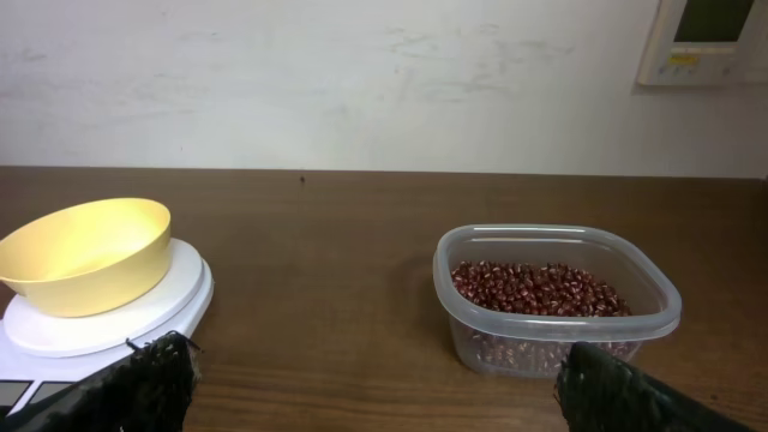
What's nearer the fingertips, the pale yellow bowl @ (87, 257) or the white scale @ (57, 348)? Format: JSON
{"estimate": "white scale"}
